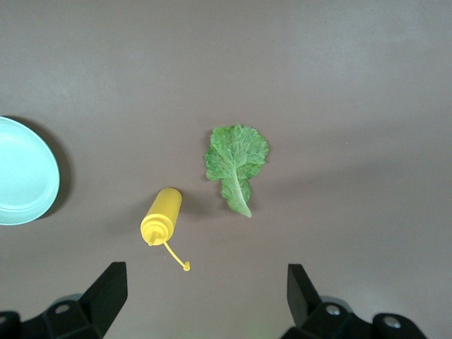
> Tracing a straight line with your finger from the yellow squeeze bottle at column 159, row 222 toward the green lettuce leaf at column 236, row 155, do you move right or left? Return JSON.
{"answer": "right"}
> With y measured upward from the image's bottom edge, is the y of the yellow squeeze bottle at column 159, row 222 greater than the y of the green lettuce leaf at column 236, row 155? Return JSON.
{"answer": "no"}
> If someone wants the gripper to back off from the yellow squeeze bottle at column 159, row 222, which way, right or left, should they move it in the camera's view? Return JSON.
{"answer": "right"}
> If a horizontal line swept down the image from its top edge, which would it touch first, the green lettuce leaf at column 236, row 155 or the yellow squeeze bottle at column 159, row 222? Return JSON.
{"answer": "the green lettuce leaf"}
